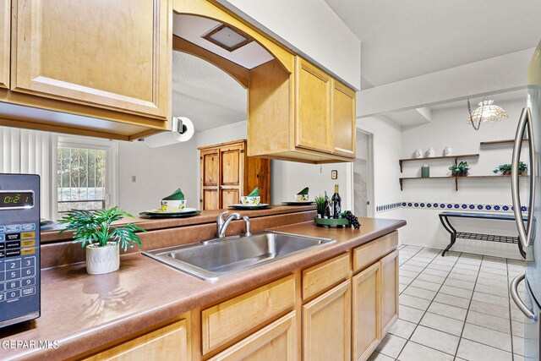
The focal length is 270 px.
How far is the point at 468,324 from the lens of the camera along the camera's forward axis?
2238 millimetres

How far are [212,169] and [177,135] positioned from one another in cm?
380

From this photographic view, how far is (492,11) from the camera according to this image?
6.33 ft

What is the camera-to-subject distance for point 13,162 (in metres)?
2.38

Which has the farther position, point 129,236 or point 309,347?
point 309,347

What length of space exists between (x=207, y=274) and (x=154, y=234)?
0.50m

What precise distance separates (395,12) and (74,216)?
2340 mm

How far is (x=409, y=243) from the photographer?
4992 millimetres

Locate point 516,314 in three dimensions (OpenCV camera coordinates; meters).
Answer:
(2.19, 1.19, 2.36)

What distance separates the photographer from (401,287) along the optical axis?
3.03 metres

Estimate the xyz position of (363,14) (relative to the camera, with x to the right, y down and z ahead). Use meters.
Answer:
(0.70, -1.24, 1.99)

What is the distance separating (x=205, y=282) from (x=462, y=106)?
5.13 metres

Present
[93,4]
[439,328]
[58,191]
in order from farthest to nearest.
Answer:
[58,191] > [439,328] > [93,4]

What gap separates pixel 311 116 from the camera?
183 centimetres

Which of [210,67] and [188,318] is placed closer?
[188,318]

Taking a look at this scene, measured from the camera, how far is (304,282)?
116 centimetres

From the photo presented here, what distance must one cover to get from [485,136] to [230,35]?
460cm

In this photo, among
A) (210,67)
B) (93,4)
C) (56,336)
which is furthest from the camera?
(210,67)

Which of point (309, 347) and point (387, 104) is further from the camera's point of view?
point (387, 104)

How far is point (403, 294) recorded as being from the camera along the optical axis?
282 cm

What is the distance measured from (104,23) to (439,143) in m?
5.20

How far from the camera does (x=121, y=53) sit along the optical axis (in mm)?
919

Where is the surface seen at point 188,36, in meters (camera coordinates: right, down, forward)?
(-0.46, -0.81, 1.49)
